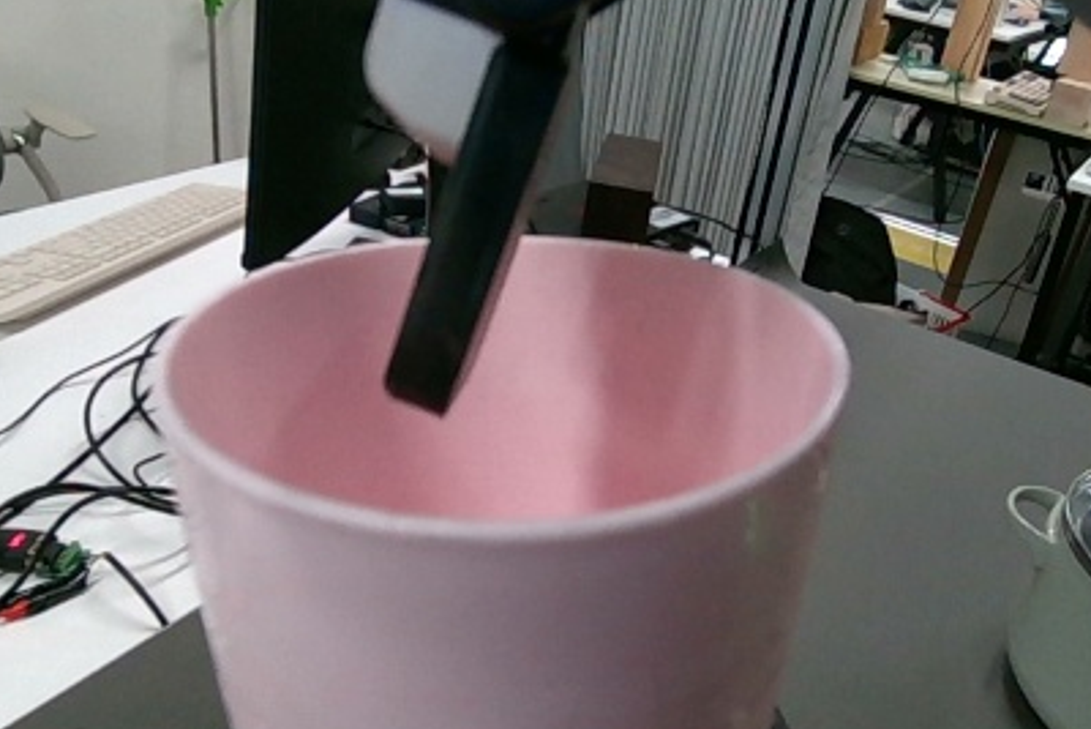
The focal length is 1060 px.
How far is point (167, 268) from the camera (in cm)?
116.9
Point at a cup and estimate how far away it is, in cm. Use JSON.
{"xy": [500, 621], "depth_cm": 8.0}
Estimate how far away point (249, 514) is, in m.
0.082
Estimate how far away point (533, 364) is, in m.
0.144
